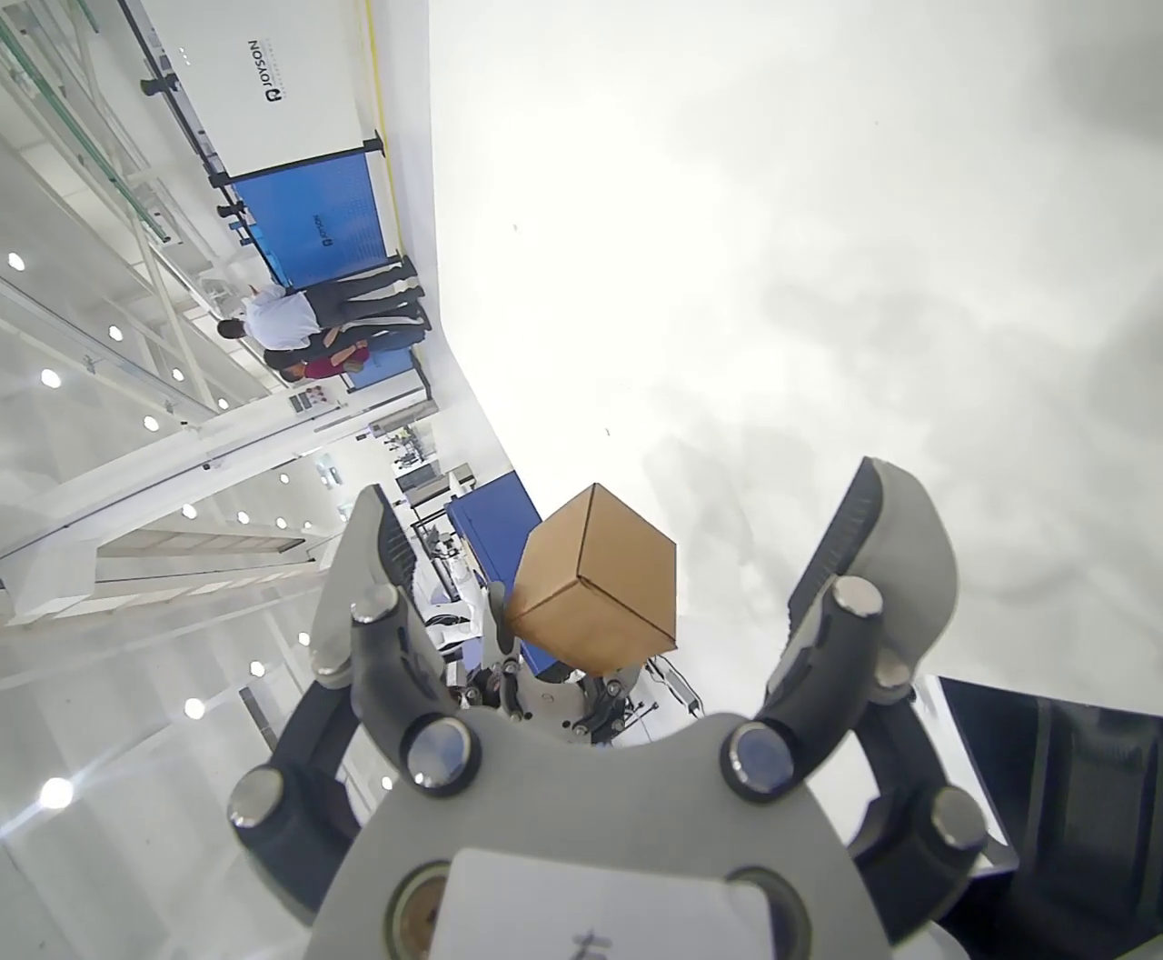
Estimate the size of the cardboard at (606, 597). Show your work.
True size ~ 12.2 cm
Endpoints: (529, 536), (672, 649)
Size in the image = sqrt((672 - 529)**2 + (649 - 536)**2) = 182 px
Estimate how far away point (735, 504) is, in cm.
29.9
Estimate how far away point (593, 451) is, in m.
0.47
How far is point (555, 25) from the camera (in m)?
0.24
